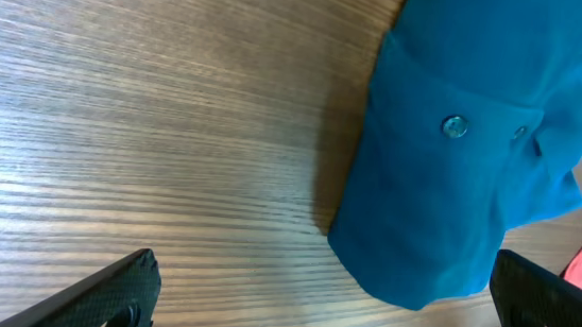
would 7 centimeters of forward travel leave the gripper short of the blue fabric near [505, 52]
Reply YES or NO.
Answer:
YES.
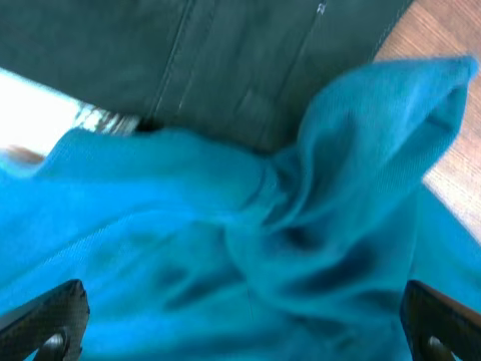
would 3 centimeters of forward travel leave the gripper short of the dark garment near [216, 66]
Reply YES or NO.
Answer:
YES.
